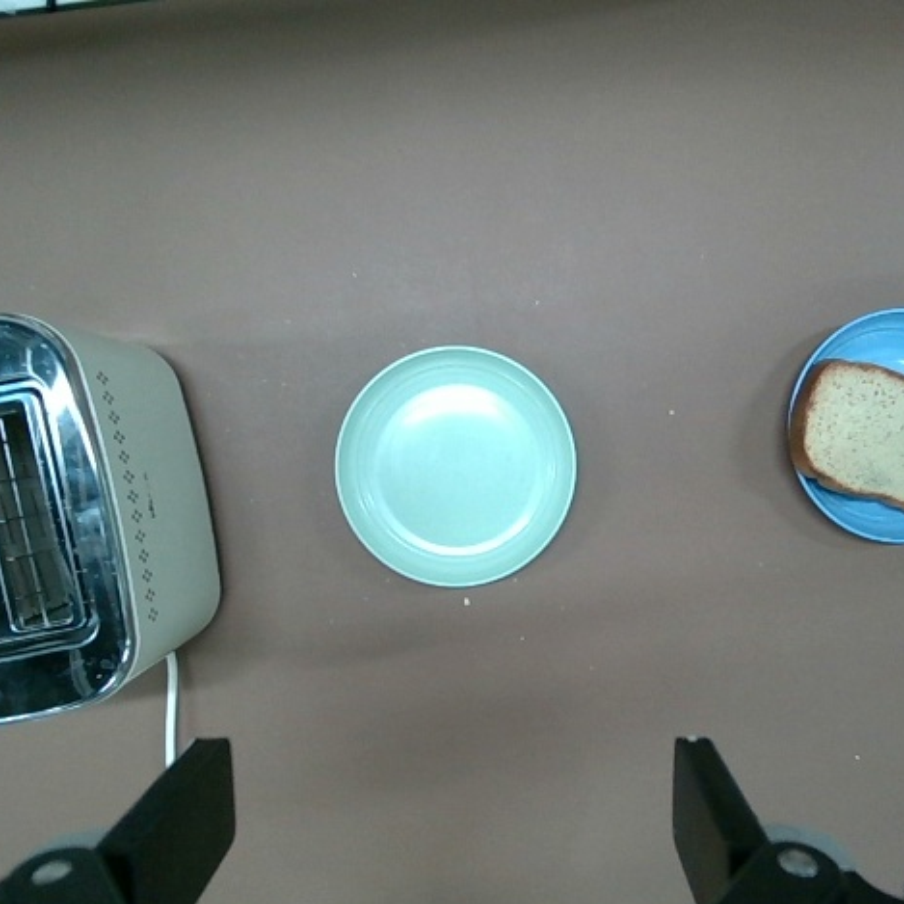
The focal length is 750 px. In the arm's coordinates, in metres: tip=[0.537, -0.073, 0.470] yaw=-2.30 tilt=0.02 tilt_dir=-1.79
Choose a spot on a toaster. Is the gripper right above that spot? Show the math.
Toaster: pixel (62, 432)
Going straight down, the gripper lands at: (481, 502)
Offset right in the image ≈ -0.248 m
Offset up in the image ≈ 0.069 m
Image right, in the arm's axes = (cos(yaw), sin(yaw)) = (cos(-2.30), sin(-2.30)) = (-0.666, -0.746)
Image up, in the arm's axes = (-sin(yaw), cos(yaw)) = (0.746, -0.666)
Move = offset right × image right + offset up × image up = -0.248 × (-0.666, -0.746) + 0.069 × (0.746, -0.666) = (0.217, 0.139) m
Goal = tip + move = (0.537, -0.073) + (0.217, 0.139) = (0.754, 0.066) m
Distance to move = √(0.217² + 0.139²) = 0.258 m
Lined up (within 0.02 m)? 0.258 ≥ 0.02, so no
